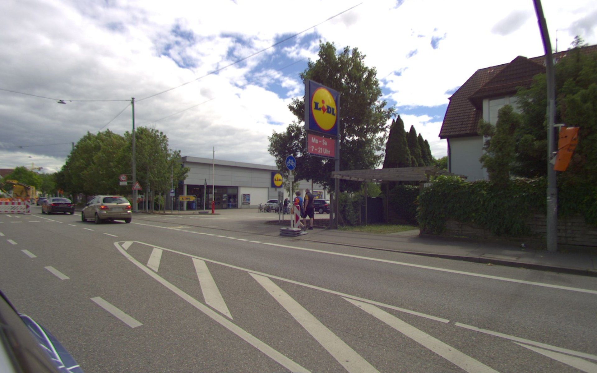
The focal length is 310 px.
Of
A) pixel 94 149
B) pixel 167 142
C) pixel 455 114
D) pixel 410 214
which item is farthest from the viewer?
pixel 94 149

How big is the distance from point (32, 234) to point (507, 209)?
1630 centimetres

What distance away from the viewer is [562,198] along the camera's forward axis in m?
8.47

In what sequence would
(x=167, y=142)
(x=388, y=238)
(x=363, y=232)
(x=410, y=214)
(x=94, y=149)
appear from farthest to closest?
(x=94, y=149) → (x=167, y=142) → (x=410, y=214) → (x=363, y=232) → (x=388, y=238)

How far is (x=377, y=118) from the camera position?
17780 mm

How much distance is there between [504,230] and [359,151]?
10.1 meters

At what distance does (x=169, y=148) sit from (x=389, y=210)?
20.1 metres

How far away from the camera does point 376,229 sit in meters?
13.7

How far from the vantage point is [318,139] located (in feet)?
52.9

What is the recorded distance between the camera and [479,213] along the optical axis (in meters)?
9.92

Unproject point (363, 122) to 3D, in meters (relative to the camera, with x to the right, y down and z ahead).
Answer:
(4.36, -3.78, 19.31)

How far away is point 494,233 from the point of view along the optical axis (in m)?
9.84

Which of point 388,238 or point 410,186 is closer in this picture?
point 388,238

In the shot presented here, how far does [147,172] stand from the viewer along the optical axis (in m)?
27.5

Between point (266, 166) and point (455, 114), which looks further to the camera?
point (266, 166)

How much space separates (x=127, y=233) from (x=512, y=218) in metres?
13.5

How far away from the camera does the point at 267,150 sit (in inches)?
790

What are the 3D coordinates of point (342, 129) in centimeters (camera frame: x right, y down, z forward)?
(309, -344, 1965)

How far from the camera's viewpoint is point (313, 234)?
12.3m

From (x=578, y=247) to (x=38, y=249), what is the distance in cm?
1446

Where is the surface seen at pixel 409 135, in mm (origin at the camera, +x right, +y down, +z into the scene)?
(7475, -3108, 20079)

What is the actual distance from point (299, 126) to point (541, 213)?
1512 centimetres

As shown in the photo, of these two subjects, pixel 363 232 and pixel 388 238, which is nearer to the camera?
pixel 388 238
